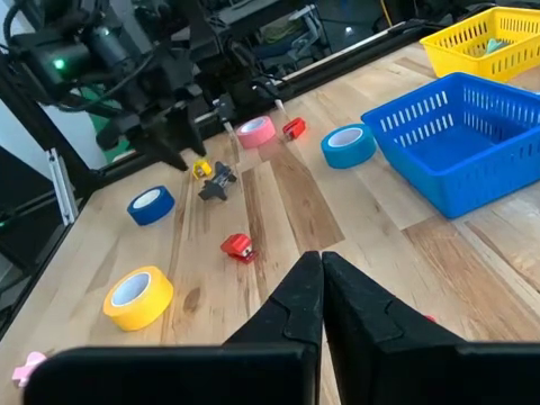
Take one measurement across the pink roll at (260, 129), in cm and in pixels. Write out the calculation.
Physical size: about 6.1 cm
Opposite edges: (239, 140), (273, 124)
Apparent size = sqrt((273 - 239)^2 + (140 - 124)^2) = 38 px
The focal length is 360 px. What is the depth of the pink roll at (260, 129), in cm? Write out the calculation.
Depth = focal length * physical size / apparent size = 360 * 6.1 / 38 = 57.8 cm
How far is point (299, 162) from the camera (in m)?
0.48
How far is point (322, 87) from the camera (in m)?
0.71
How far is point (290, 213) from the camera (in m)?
0.40
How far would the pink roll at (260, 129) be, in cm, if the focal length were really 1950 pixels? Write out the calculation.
Depth = focal length * physical size / apparent size = 1950 * 6.1 / 38 = 313.0 cm
